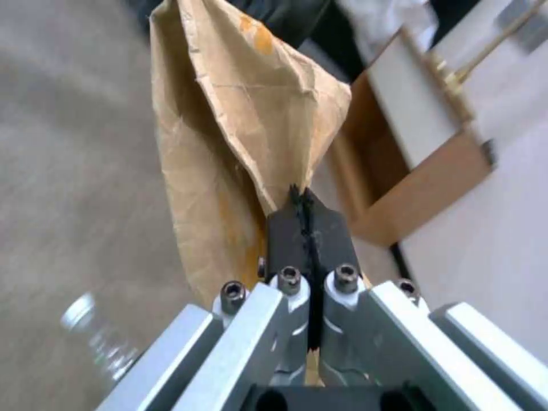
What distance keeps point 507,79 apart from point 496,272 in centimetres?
52.9

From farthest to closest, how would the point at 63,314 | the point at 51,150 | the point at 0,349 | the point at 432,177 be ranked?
the point at 432,177, the point at 51,150, the point at 63,314, the point at 0,349

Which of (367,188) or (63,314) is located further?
(367,188)

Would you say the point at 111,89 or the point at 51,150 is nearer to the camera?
the point at 51,150

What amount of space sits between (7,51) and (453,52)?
4.662 ft

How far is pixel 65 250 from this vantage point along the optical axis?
413 mm

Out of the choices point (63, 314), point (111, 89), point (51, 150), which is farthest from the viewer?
point (111, 89)

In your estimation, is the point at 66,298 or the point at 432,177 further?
the point at 432,177

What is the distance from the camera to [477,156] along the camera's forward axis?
0.887 m

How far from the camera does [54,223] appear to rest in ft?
1.369

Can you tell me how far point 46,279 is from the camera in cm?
38.2

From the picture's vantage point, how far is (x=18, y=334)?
0.341 meters

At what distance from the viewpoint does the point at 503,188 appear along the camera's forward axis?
95.0 cm

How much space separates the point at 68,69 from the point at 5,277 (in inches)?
13.32

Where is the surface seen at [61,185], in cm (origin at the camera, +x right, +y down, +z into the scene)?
(-34.5, -2.6, 44.6)

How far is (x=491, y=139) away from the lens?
39.46 inches

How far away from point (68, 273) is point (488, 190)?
1217 mm

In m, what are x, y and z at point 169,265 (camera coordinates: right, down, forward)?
(-0.195, 0.082, 0.518)

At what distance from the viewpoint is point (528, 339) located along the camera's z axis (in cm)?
84.0

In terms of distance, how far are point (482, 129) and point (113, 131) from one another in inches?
47.37

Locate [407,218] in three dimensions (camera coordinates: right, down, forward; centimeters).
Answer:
(50.4, 3.2, 104.3)

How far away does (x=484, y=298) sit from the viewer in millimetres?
934

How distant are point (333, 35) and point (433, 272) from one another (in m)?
0.787
